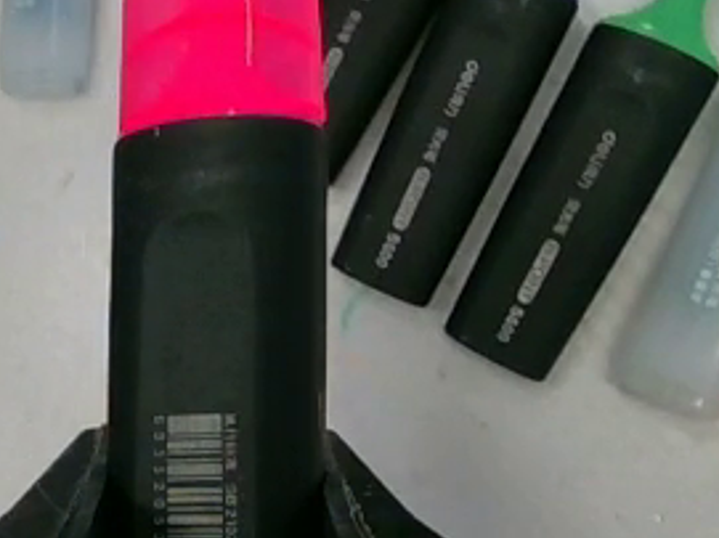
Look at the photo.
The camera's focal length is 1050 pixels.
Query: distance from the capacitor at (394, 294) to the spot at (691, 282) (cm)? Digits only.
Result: Not visible.
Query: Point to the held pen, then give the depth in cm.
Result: (210, 430), 11.3 cm
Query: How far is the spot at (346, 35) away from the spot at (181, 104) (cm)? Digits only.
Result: 11.9
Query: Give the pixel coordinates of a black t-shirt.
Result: No black t-shirt visible.
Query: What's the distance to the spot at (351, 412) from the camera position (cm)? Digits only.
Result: 23.9
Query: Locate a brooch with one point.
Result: Brooch not visible.
